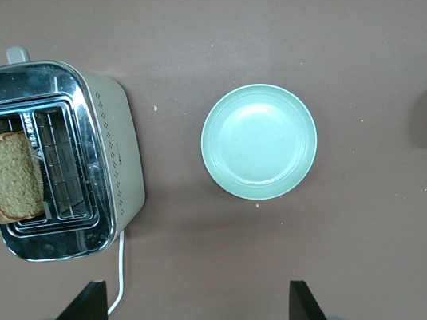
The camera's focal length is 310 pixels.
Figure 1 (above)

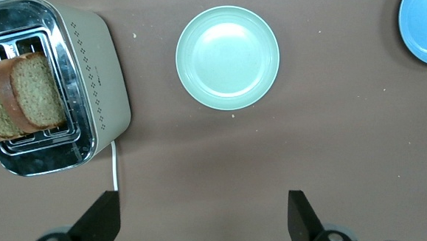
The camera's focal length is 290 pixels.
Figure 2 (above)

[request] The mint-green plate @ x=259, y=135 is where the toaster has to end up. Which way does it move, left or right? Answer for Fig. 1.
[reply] Right
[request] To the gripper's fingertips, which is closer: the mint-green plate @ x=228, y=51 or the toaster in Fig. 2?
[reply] The toaster
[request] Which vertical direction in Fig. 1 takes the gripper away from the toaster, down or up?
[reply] Down
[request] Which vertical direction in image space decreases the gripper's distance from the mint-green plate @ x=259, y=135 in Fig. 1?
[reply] Up
